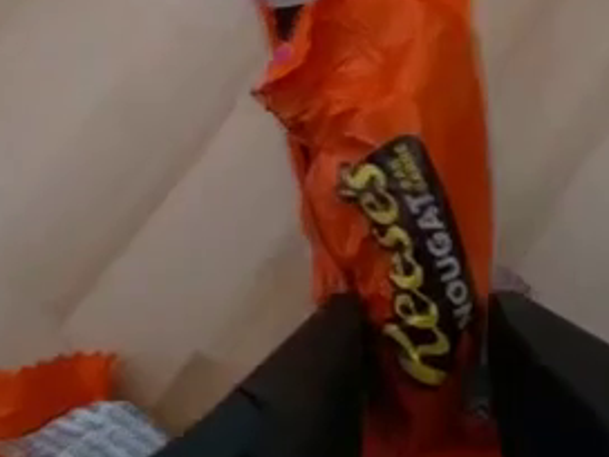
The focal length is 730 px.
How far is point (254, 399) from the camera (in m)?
0.071
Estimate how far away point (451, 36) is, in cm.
9.7
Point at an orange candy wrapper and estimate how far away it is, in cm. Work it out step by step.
Pixel: (372, 92)
Edge pixels: (307, 237), (492, 217)
Apparent span = √((492 − 307)² + (237 − 217)²) = 186 px
True span ≈ 2.6 cm
Distance from the camera = focal length × true span / apparent span = 730 × 2.6 / 186 = 10.2 cm
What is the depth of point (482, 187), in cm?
10.0
